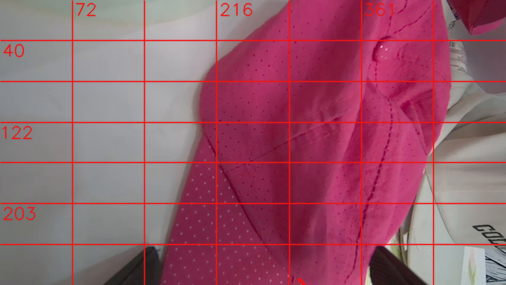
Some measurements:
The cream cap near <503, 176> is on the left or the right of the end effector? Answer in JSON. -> {"result": "right"}
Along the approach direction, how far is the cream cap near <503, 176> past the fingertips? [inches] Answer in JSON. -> {"result_in": 4.1}
